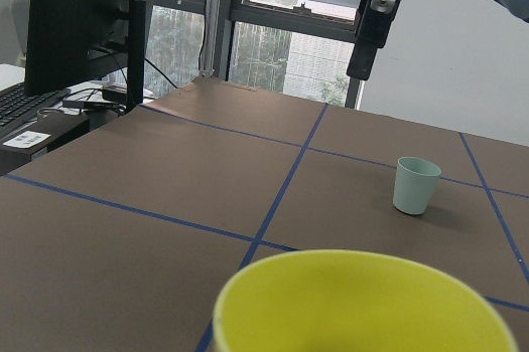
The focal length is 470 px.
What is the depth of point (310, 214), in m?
0.756
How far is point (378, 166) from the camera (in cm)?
99.9
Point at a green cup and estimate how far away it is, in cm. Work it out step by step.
Location: (418, 175)
Edge pixels: (395, 182), (434, 189)
Size in pixels = √((434 − 395)² + (189 − 182)²) = 40 px
Physical size ≈ 6.6 cm
Distance from the camera = focal length × physical size / size in pixels = 470 × 6.6 / 40 = 77.5 cm
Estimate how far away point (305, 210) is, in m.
0.766
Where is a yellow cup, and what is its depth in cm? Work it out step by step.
Location: (310, 306)
Edge pixels: (215, 307), (491, 307)
Size in pixels = 491 − 215 = 276 px
Physical size ≈ 7.8 cm
Distance from the camera = focal length × physical size / size in pixels = 470 × 7.8 / 276 = 13.3 cm
